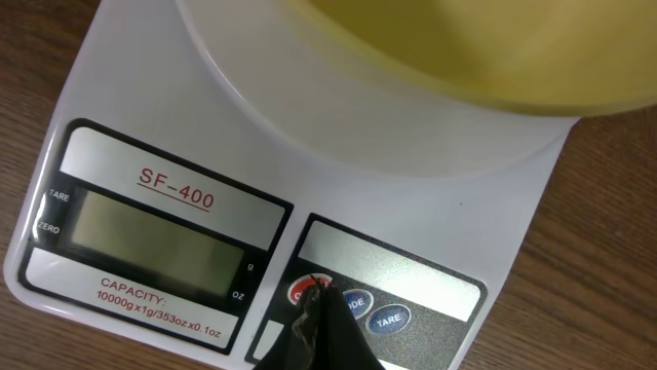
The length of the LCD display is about 52 millimeters.
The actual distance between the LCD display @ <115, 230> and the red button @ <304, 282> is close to 60 millimeters.
